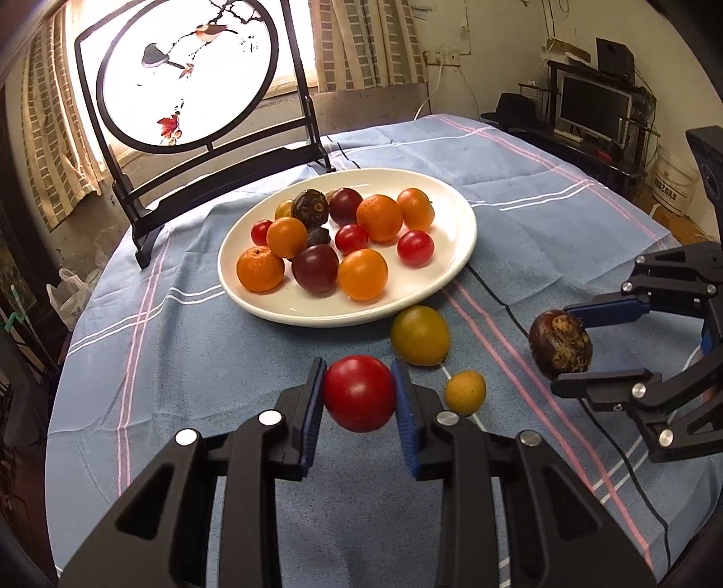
the surface at x=287, y=476 depth estimate = 6.5 cm
measured depth of the surface at x=418, y=238 = 22.3 cm
sensor-to-surface at x=317, y=219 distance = 27.0 cm
depth of the surface at x=272, y=289 = 24.2 cm
depth order the surface at x=512, y=112 vs the surface at x=489, y=386 - farther = the surface at x=512, y=112
the surface at x=287, y=476 / the surface at x=272, y=289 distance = 19.5 cm
the surface at x=406, y=238 distance from viewpoint = 22.5 cm
line length the surface at x=406, y=238 to the surface at x=418, y=238 = 1.0 cm
